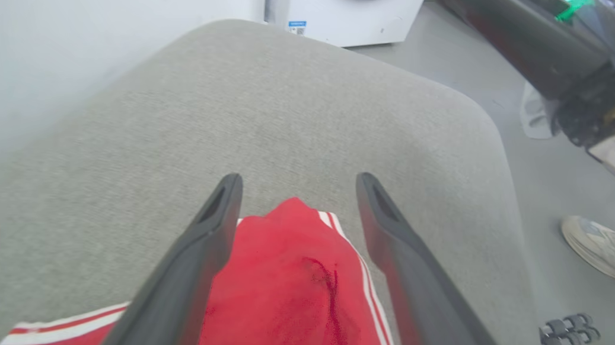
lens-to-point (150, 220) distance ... 0.231 m.
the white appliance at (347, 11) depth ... 1.272 m.
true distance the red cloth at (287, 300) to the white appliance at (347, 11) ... 1.383 m.
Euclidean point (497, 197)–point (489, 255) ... 0.080 m.
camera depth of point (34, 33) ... 0.385 m.
